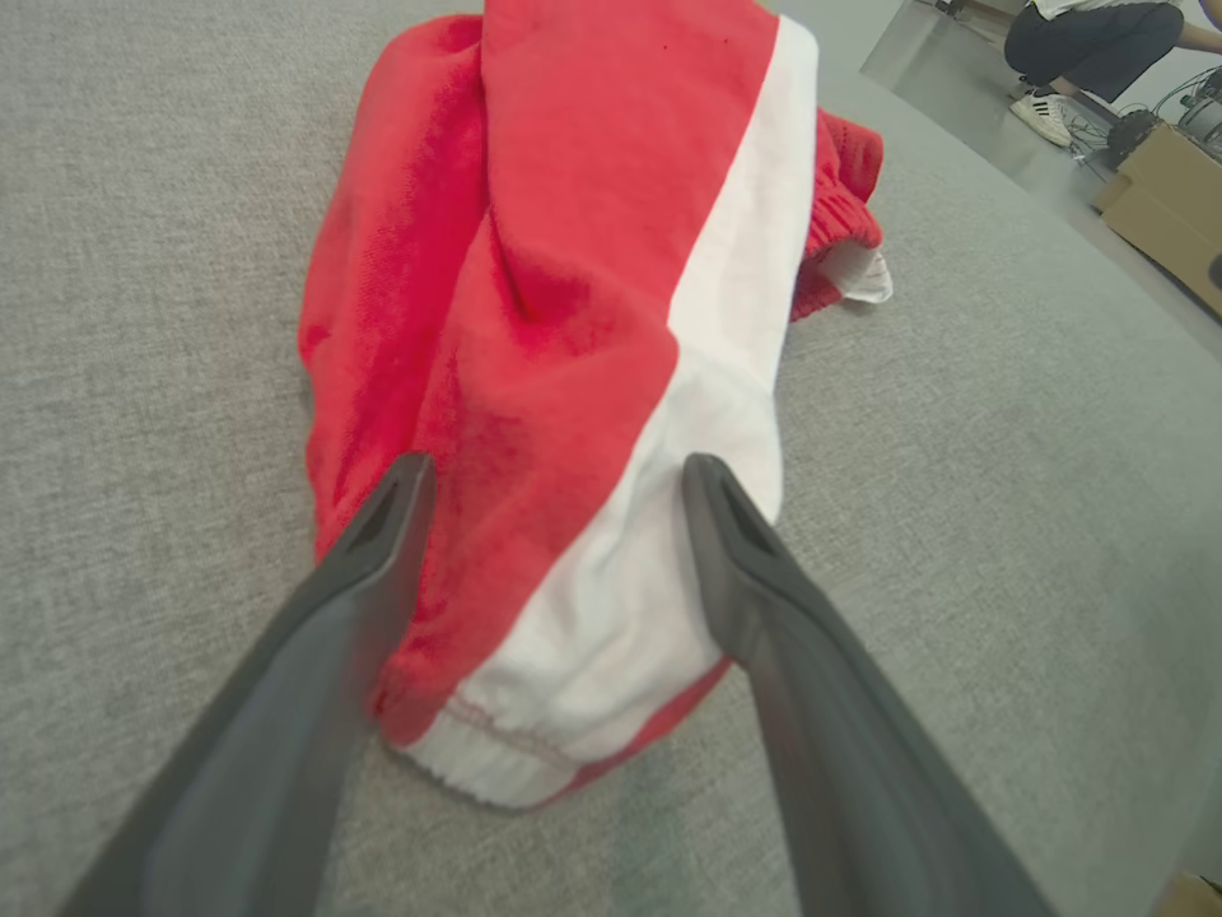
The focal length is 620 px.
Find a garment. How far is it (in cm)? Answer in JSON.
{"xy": [570, 243], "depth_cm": 12.1}
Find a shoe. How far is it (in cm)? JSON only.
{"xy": [1034, 110], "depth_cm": 244.7}
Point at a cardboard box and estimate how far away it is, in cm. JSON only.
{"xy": [1181, 205], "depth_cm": 172.3}
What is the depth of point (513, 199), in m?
0.125
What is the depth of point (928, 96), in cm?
226.0
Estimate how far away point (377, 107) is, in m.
0.150
